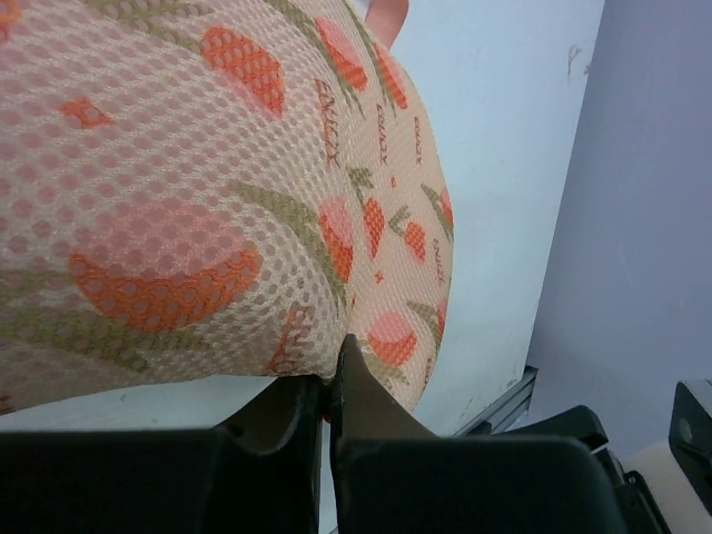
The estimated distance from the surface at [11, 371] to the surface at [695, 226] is 705 millimeters.
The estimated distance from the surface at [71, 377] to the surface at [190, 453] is 62 millimeters.
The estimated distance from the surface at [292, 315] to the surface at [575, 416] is 181 millimeters.
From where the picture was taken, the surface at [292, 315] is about 94 millimeters away.
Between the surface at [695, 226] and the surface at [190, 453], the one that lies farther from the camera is the surface at [695, 226].
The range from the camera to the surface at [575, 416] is 213 millimeters.
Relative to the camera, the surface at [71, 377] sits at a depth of 79 millimeters.
